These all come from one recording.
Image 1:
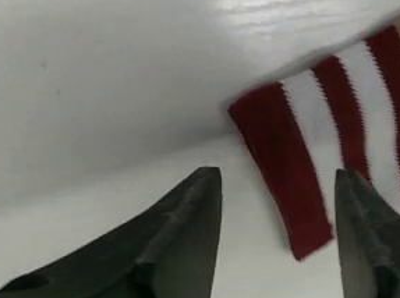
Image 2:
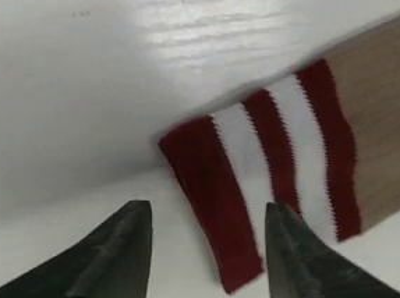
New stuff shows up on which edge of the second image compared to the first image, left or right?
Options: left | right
right
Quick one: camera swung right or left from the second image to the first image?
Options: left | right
left
